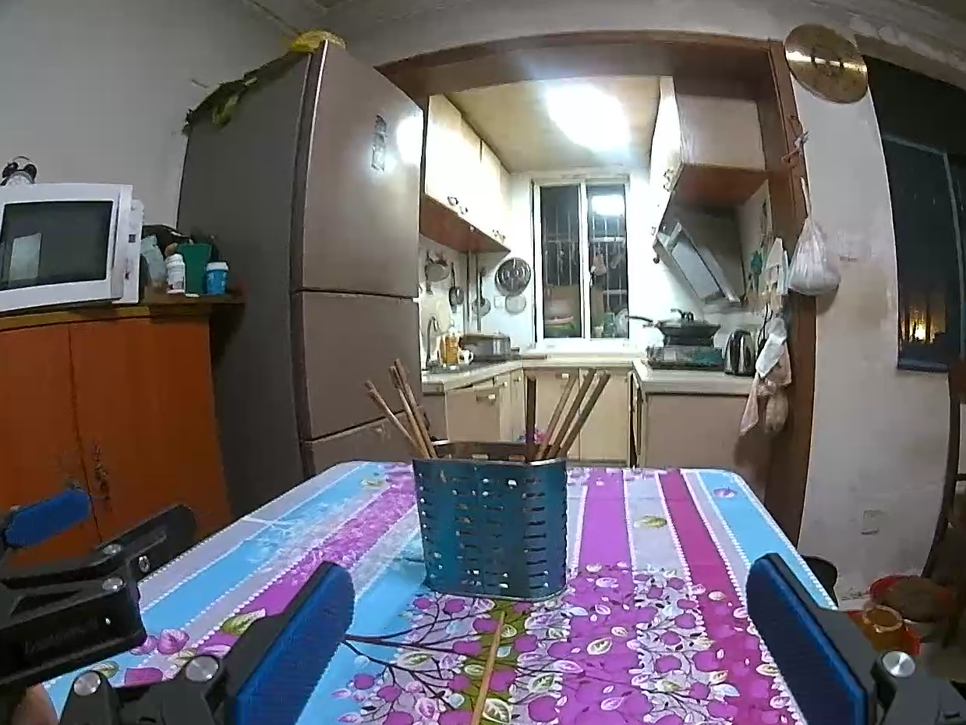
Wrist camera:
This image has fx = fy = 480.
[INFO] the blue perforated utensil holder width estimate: 5.5 in
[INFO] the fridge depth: 35.2 in
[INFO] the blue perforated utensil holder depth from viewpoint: 16.7 in
